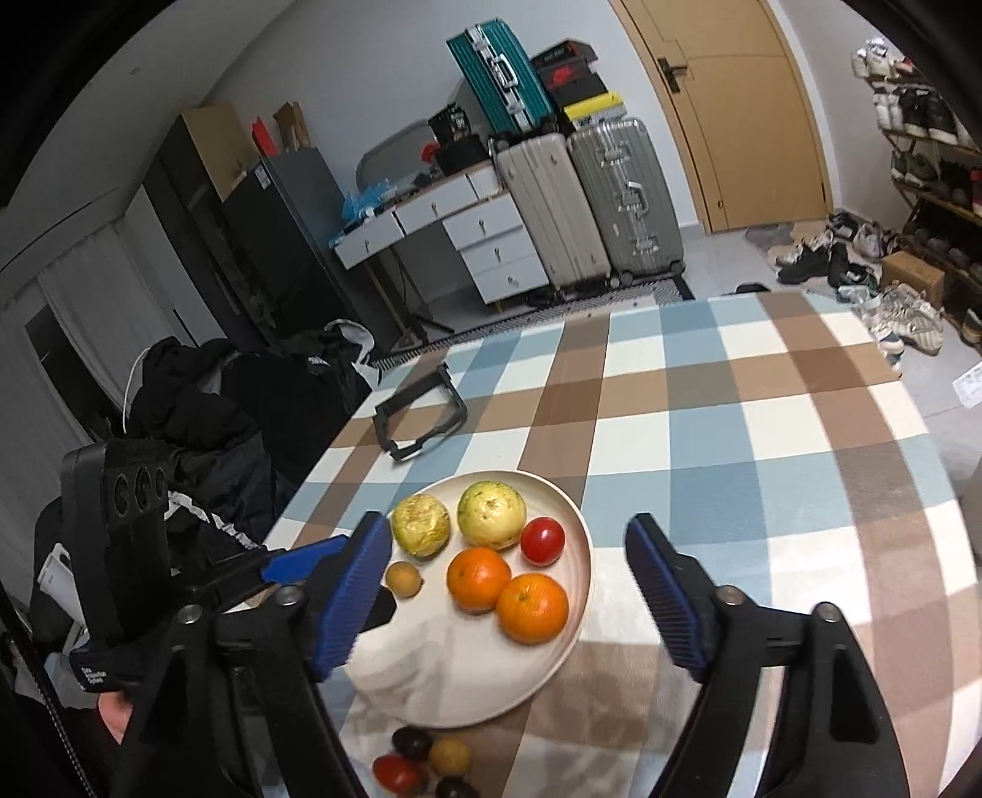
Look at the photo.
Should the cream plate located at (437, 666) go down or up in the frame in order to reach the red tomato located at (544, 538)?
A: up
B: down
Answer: A
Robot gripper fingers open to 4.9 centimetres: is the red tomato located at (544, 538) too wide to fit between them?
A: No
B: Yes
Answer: A
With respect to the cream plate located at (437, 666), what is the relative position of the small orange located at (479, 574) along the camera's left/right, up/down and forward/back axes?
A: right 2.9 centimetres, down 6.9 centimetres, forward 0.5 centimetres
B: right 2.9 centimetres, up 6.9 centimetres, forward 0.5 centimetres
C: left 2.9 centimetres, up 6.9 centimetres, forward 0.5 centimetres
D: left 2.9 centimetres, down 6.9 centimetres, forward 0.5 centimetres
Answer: B
